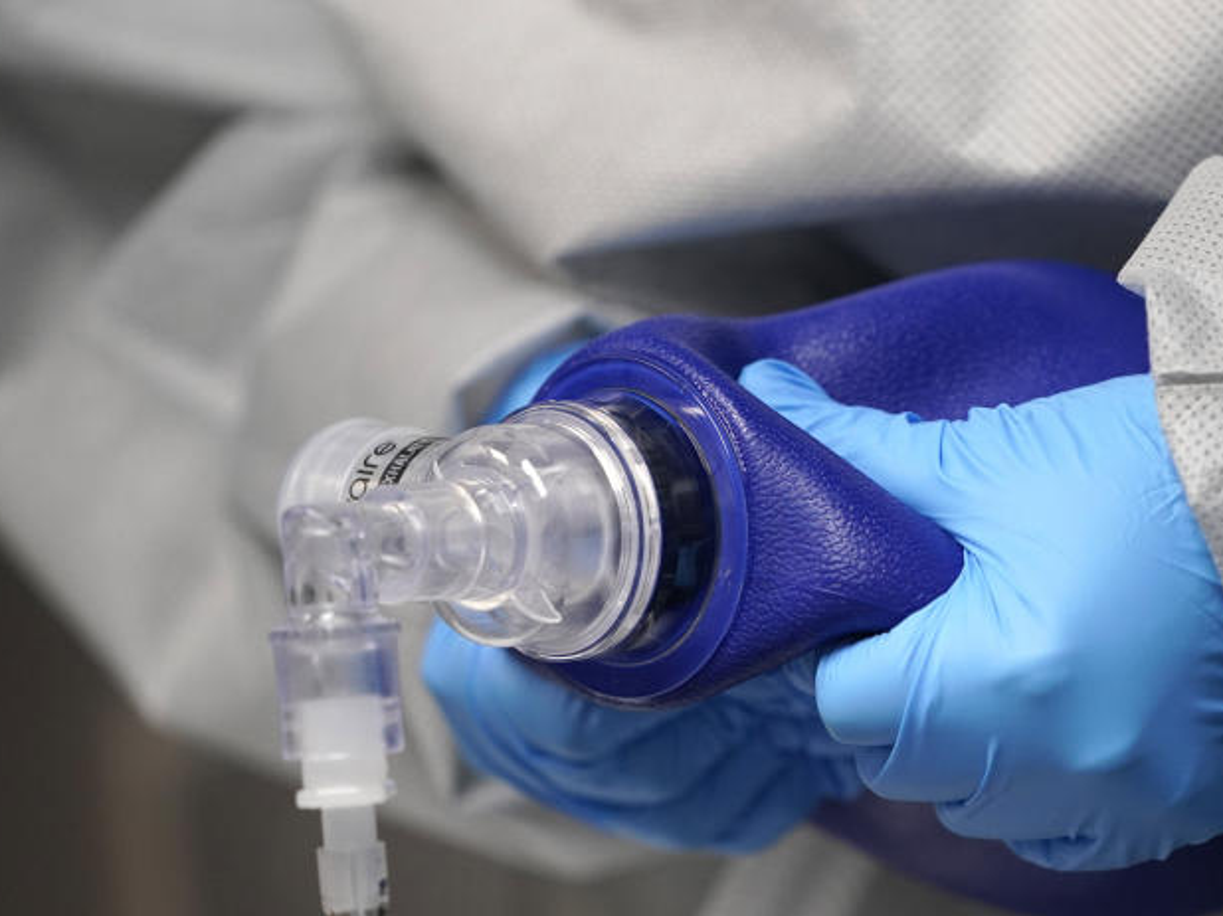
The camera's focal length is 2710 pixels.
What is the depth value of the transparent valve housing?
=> 21.0 inches.
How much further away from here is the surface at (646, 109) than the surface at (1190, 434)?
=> 5.0 inches.
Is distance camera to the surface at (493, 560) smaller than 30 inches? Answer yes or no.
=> Yes.
